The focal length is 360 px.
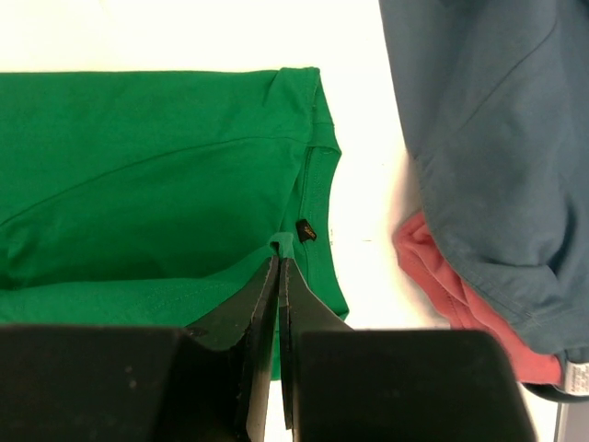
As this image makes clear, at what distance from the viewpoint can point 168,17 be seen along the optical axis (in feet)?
0.810

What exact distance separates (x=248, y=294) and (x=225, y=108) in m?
0.186

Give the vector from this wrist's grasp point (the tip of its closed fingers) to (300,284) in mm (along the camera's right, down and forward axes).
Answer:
(8, 2, -35)

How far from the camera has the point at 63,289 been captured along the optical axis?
0.232m

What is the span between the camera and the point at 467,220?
250mm

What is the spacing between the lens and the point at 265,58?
268 mm

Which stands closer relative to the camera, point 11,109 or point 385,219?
point 11,109

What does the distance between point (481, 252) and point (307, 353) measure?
0.247m

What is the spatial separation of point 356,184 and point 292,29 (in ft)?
0.423

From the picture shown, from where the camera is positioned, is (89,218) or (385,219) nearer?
(89,218)

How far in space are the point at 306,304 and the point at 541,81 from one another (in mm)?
229

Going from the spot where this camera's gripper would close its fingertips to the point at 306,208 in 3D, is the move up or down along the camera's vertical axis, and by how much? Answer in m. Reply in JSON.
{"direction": "up", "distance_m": 0.031}

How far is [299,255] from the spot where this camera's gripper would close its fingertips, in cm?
13.8

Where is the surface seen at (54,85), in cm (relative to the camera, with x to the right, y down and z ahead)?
(-15.4, -9.1, 22.9)

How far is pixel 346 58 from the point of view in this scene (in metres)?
0.284

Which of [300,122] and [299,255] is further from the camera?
[299,255]

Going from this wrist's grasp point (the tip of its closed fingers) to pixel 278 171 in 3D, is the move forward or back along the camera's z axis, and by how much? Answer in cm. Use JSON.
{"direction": "forward", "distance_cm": 11.7}

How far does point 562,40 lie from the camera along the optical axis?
9.33 inches

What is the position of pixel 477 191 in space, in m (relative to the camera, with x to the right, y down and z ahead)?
(0.126, -0.024, 0.248)

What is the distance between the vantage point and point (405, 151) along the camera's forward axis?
0.309 metres

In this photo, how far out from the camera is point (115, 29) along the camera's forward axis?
0.785 ft

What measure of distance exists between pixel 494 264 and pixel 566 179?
84mm

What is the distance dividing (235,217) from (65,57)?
0.153 m

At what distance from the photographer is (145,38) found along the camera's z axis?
24.5 centimetres

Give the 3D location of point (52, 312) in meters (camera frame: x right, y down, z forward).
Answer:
(-0.147, 0.052, 0.217)
